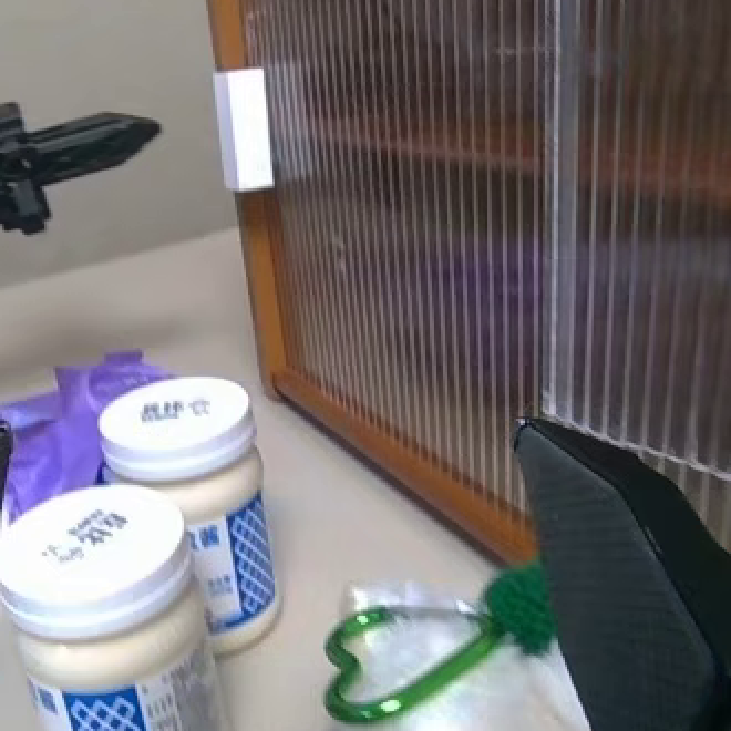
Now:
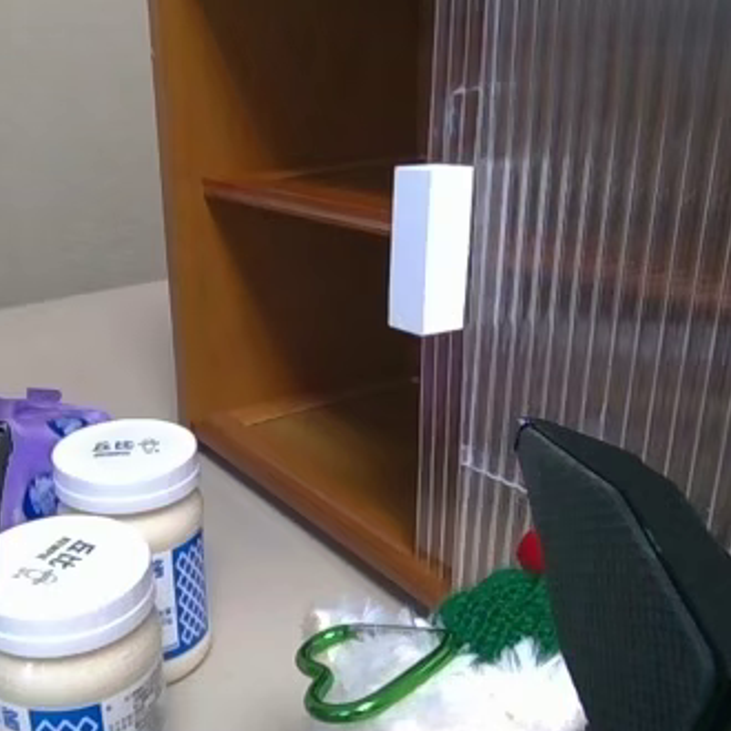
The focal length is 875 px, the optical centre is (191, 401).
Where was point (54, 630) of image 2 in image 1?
[82, 610]
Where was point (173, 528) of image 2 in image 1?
[229, 492]
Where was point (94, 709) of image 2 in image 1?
[129, 691]
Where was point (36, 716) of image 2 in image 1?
[69, 698]
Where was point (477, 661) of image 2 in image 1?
[522, 652]
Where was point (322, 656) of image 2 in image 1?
[354, 643]
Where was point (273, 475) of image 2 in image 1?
[353, 427]
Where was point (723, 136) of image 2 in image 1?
out of view
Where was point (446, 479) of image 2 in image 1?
hidden
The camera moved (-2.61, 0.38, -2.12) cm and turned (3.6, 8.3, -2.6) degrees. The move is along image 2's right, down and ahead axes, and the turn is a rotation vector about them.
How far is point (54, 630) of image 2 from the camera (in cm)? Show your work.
Same point in image 1: (82, 610)
Lens distortion: small
With the camera's turn undone = (82, 610) rotated by (-3.6, -8.3, 2.6) degrees = (-64, 668)
Parallax in x = -64 - 54 = -118 px
Pixels from centre = -64 - 191 = -255 px
Depth = (focal length × move right - pixels from centre × move ahead) / parallax = (875 × (-2.61) - (-255) × (-2.12)) / (-118) = (-2283.75 - 540.6) / (-118) = -2824.35 / (-118) = 23.9 cm
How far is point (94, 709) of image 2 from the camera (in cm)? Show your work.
Same point in image 1: (129, 691)
Lens distortion: small
With the camera's turn undone = (129, 691) rotated by (-3.6, -8.3, 2.6) degrees = (-19, 755)
Parallax in x = -19 - 94 = -113 px
Pixels from centre = -19 - 191 = -210 px
Depth = (focal length × move right - pixels from centre × move ahead) / parallax = (875 × (-2.61) - (-210) × (-2.12)) / (-113) = (-2283.75 - 445.2) / (-113) = -2728.95 / (-113) = 24.1 cm
